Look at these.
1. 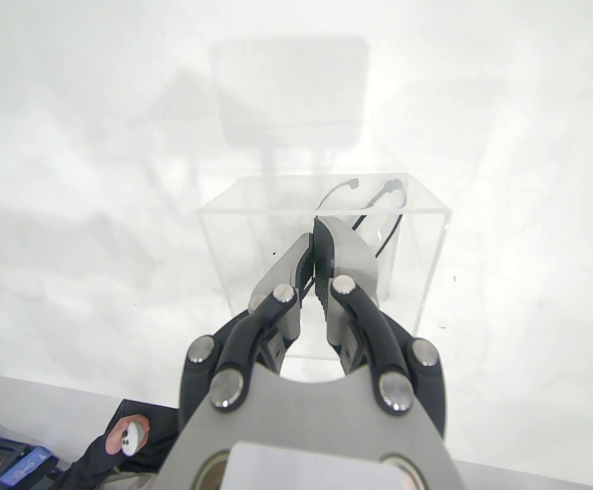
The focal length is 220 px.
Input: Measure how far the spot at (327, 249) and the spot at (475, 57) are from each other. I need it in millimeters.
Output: 97 mm
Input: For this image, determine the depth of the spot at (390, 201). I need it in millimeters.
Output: 115 mm
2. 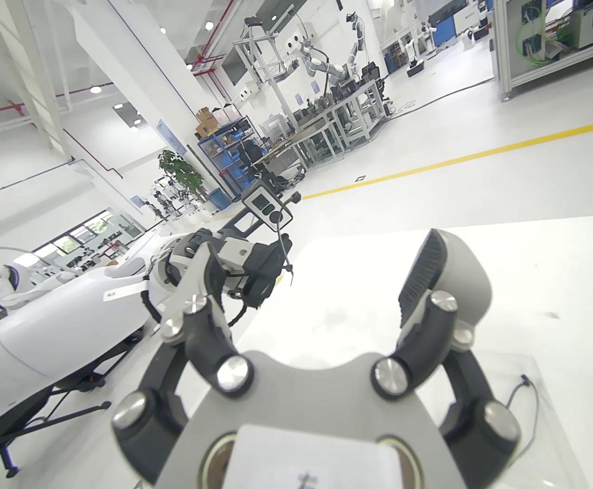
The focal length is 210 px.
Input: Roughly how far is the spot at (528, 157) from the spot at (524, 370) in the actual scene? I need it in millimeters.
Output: 1914 mm
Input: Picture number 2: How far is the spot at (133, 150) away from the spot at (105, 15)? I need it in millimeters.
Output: 3117 mm
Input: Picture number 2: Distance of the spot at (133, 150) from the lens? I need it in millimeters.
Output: 5770 mm
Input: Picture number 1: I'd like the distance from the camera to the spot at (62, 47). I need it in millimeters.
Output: 105 mm
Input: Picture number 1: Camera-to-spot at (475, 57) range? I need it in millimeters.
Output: 77 mm
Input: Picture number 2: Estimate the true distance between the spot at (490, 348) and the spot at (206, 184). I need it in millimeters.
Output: 5794 mm
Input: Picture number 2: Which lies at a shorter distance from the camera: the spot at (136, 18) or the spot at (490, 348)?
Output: the spot at (490, 348)
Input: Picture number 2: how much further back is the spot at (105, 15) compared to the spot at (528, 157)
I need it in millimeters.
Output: 1971 mm
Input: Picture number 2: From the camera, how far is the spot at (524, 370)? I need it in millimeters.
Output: 231 mm
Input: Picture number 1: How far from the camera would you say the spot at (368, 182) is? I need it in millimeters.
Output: 112 mm
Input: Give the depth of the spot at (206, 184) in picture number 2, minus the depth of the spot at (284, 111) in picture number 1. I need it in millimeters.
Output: 5009 mm
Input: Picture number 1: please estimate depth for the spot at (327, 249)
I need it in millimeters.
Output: 101 mm
